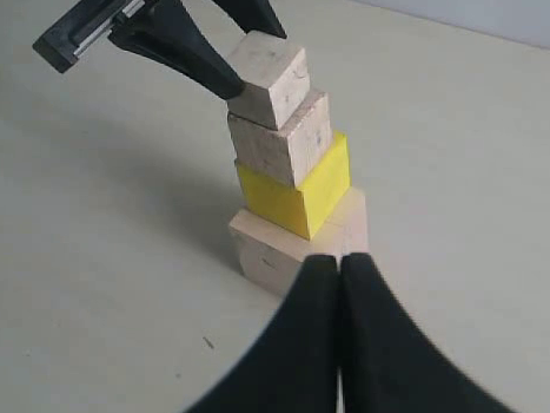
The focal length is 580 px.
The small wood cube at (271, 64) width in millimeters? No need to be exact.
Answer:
Approx. 51 mm
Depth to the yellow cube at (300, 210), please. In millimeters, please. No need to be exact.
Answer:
Approx. 413 mm
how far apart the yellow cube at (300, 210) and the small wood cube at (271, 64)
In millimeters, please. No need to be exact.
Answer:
Approx. 116 mm
